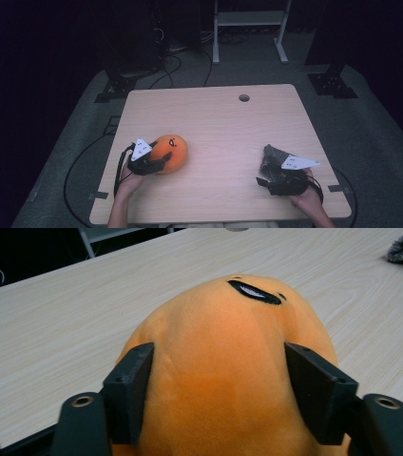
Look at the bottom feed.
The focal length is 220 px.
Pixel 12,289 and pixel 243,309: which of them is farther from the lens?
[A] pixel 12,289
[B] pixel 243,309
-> [A] pixel 12,289
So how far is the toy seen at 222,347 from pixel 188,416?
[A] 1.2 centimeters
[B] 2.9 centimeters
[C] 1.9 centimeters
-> [B] 2.9 centimeters
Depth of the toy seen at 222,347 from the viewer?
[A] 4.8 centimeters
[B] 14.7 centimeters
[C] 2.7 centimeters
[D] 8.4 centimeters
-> [D] 8.4 centimeters
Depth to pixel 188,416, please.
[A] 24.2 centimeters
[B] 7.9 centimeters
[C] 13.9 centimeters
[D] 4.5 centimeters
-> [B] 7.9 centimeters
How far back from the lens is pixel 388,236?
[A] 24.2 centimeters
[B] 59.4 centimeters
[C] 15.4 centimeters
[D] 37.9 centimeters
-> [D] 37.9 centimeters
